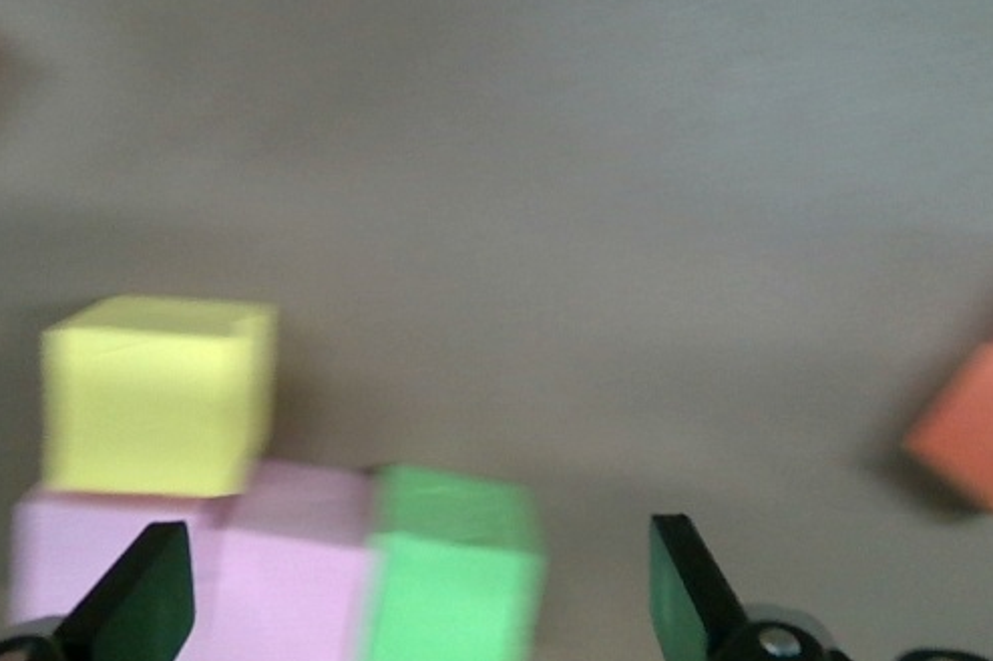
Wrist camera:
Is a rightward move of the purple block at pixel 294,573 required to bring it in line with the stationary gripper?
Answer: yes
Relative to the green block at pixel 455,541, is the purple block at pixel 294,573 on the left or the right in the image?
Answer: left
